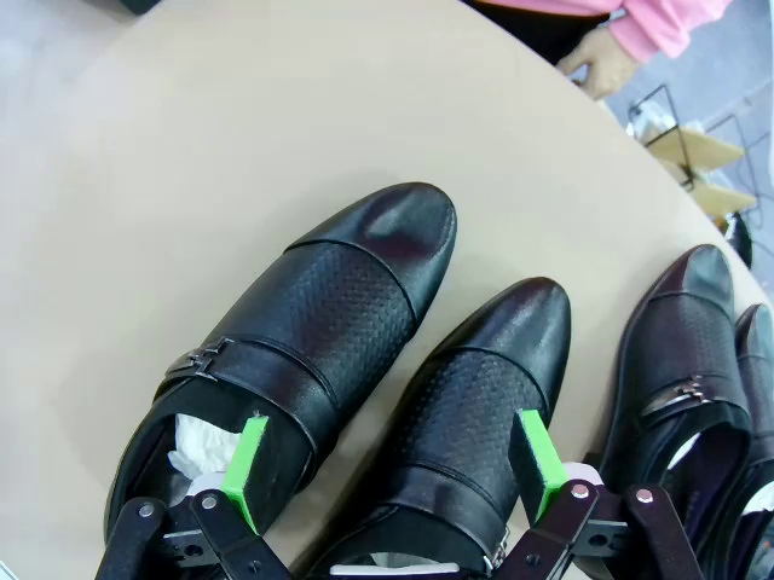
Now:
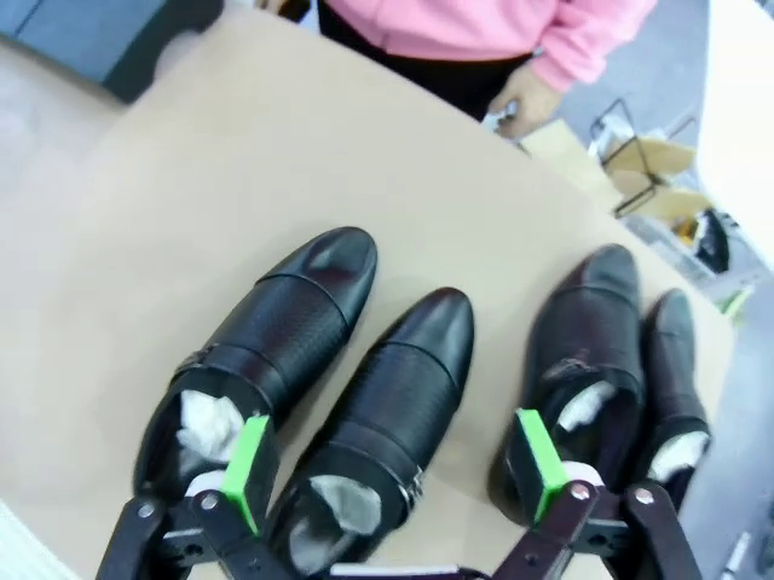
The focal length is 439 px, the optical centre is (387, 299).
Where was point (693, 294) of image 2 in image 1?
[769, 310]
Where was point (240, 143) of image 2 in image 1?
[275, 64]
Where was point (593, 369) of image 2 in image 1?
[707, 399]
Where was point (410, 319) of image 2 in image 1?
[494, 317]
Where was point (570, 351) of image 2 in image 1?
[675, 372]
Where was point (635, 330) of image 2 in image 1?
[734, 352]
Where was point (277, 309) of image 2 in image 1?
[321, 292]
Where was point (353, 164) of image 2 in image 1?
[422, 105]
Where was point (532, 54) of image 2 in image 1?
[609, 17]
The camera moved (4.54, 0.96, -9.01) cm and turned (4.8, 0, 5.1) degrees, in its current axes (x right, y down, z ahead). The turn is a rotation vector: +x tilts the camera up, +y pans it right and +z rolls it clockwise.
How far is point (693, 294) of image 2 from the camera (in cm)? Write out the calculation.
Match in image 1: (769, 310)
Lens distortion: too large to triangulate
Estimated depth ≈ 41.9 cm
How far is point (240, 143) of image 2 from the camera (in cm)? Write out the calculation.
Match in image 1: (275, 64)
Lens distortion: too large to triangulate
Estimated depth ≈ 38.3 cm
